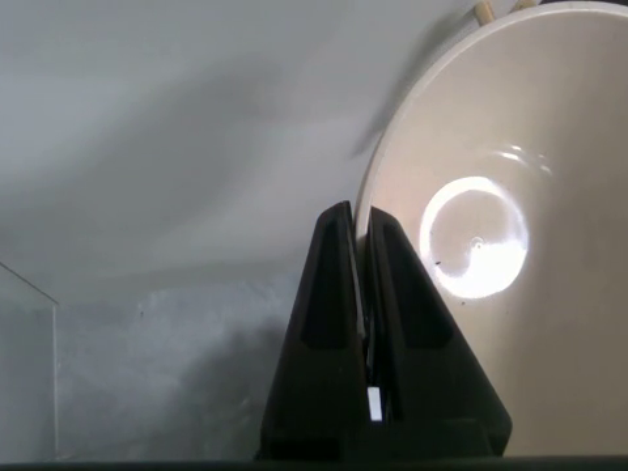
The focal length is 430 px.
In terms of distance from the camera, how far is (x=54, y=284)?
536mm

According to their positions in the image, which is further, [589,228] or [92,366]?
[92,366]

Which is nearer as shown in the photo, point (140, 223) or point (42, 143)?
point (42, 143)

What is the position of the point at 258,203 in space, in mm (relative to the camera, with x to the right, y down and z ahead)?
(-59, -34, 456)

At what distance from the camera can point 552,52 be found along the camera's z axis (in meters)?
0.14

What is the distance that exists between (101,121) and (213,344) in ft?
1.79

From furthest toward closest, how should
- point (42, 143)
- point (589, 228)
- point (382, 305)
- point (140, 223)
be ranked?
point (140, 223) > point (42, 143) > point (589, 228) > point (382, 305)

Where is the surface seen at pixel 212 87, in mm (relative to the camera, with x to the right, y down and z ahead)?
(-64, -94, 274)

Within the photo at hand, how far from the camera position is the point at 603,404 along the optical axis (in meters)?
0.16

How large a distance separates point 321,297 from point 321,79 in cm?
23.4

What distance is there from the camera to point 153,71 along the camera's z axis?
25.0 centimetres

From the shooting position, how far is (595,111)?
15.5cm

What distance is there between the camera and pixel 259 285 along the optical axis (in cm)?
81.6

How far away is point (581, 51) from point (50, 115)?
0.911 feet

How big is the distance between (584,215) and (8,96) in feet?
0.98

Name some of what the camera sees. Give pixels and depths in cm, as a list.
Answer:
- large cream bowl (563, 224): 17.9 cm

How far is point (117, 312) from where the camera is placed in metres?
0.72

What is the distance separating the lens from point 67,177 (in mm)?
325
